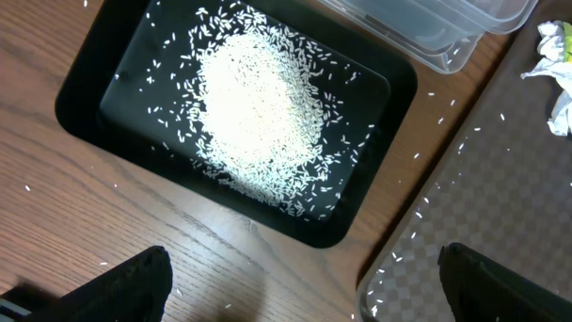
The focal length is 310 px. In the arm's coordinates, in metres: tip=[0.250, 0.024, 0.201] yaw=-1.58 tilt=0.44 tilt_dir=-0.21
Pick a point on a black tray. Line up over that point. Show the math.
Black tray: at (101, 102)
Going straight down, the gripper lands at: (282, 182)
Gap right in the picture ≈ -0.171 m
Gap up in the picture ≈ 0.076 m
Picture right, in the arm's axes = (cos(yaw), sin(yaw)) = (cos(-1.58), sin(-1.58)) = (-0.009, -1.000)
Picture up, in the arm's axes = (-sin(yaw), cos(yaw)) = (1.000, -0.009)
Move = gap right × picture right + gap up × picture up = -0.171 × (-0.009, -1.000) + 0.076 × (1.000, -0.009) = (0.078, 0.170) m
New position = tip + move = (0.250, 0.024) + (0.078, 0.170) = (0.328, 0.194) m
Length of the move = √(0.078² + 0.170²) = 0.187 m
Lined up before moving (within 0.02 m)? 0.187 ≥ 0.02, so no
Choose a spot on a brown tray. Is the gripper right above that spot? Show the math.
Brown tray: at (502, 202)
Going straight down, the gripper lands at: (282, 182)
Gap right in the picture ≈ 0.233 m
Gap up in the picture ≈ -0.021 m
Picture right, in the arm's axes = (cos(yaw), sin(yaw)) = (cos(-1.58), sin(-1.58)) = (-0.009, -1.000)
Picture up, in the arm's axes = (-sin(yaw), cos(yaw)) = (1.000, -0.009)
Move = gap right × picture right + gap up × picture up = 0.233 × (-0.009, -1.000) + (-0.021) × (1.000, -0.009) = (-0.023, -0.233) m
New position = tip + move = (0.250, 0.024) + (-0.023, -0.233) = (0.227, -0.209) m
Length of the move = √((-0.023)² + (-0.233)²) = 0.234 m
Lined up (within 0.02 m)? 0.234 ≥ 0.02, so no
